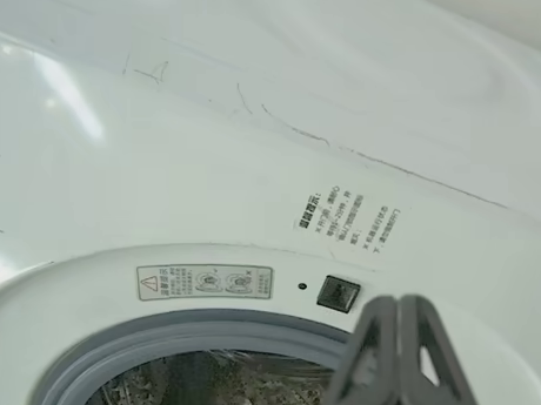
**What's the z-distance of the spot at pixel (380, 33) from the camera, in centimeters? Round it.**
Maybe 50cm.

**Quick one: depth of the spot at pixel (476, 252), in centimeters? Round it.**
Its depth is about 30cm.

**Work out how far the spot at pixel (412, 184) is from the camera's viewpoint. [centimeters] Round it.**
Depth: 29cm.

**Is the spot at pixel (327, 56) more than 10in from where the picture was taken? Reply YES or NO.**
YES

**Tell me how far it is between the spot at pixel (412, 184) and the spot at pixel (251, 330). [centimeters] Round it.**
Somewhere around 15cm.

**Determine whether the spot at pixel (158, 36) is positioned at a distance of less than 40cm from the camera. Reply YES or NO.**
YES

